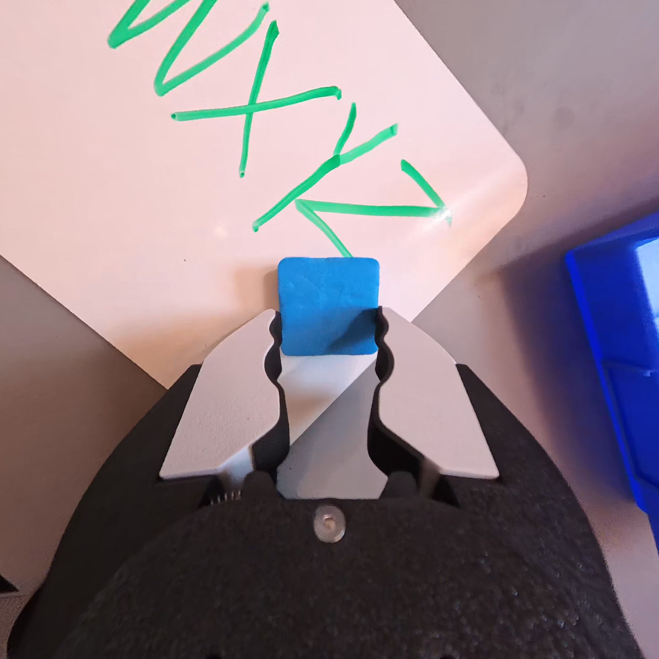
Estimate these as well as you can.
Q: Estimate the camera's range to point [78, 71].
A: 5.2 inches
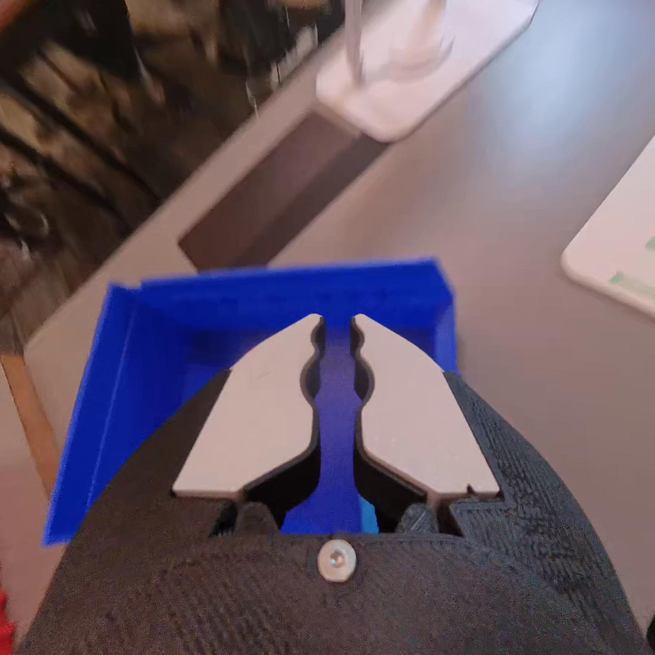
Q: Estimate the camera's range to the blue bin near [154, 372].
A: 12.8 inches
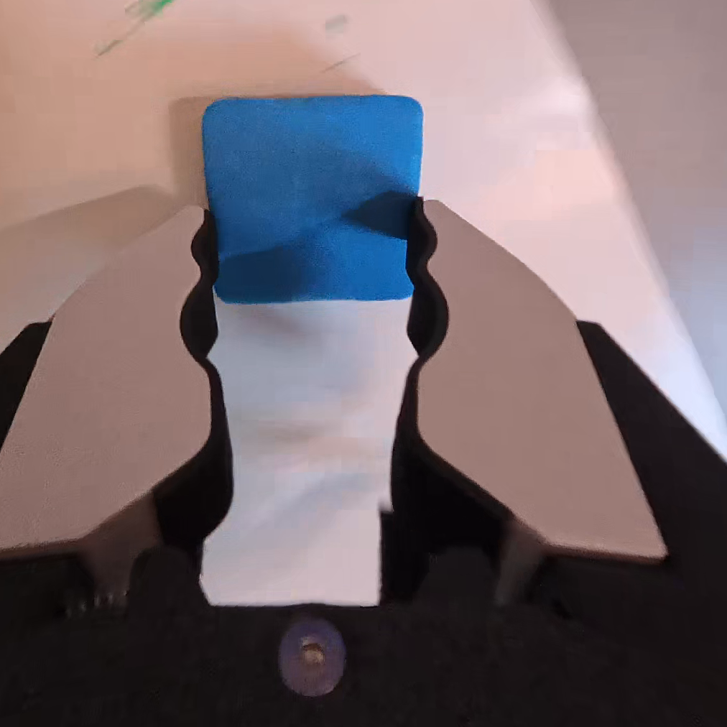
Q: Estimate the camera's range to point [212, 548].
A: 7.8 inches
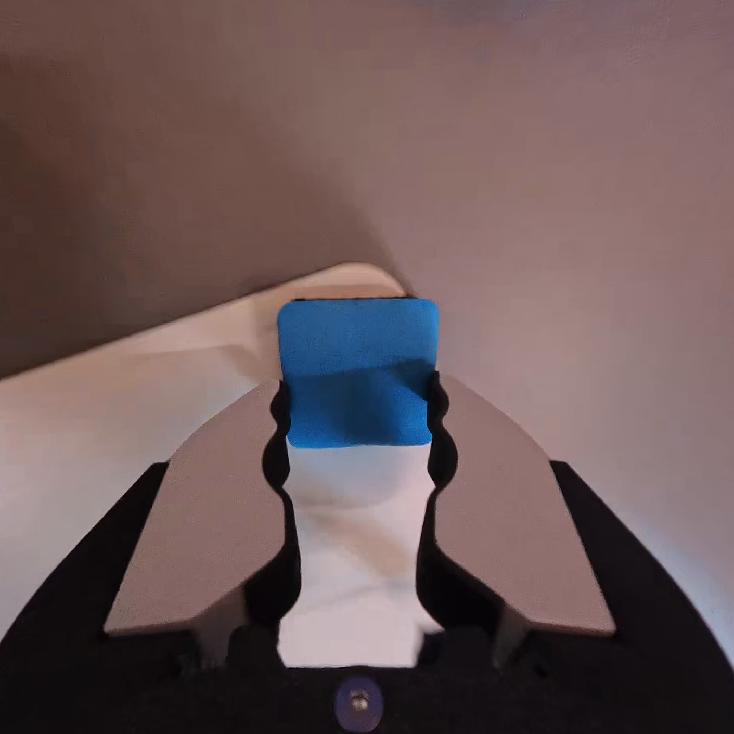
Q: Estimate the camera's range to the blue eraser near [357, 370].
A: 5.3 inches
